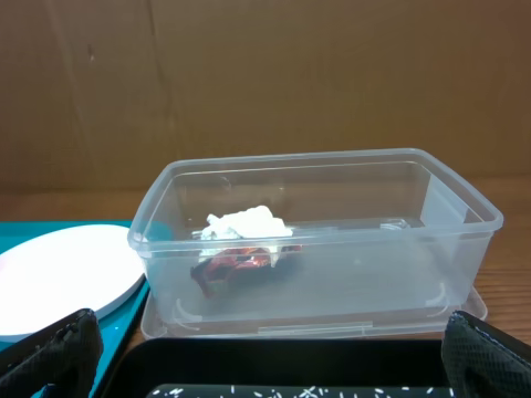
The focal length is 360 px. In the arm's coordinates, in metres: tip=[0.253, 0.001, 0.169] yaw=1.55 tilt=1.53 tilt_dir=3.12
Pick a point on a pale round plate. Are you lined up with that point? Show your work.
Pale round plate: pixel (70, 271)
Spot straight below the gripper: below the picture
Error right in the picture ~ -0.238 m
Error up in the picture ~ 0.258 m
Picture right, in the arm's axes = (cos(yaw), sin(yaw)) = (cos(1.55), sin(1.55)) = (0.021, 1.000)
Picture up, in the arm's axes = (-sin(yaw), cos(yaw)) = (-1.000, 0.021)
Move = error right * picture right + error up * picture up = -0.238 * (0.021, 1.000) + 0.258 * (-1.000, 0.021) = (-0.263, -0.233) m
New position = tip + move = (0.253, 0.001) + (-0.263, -0.233) = (-0.010, -0.232) m
Length of the move = sqrt((-0.263)**2 + (-0.233)**2) = 0.351 m
Lined up (within 0.02 m)? 0.351 >= 0.02, so no
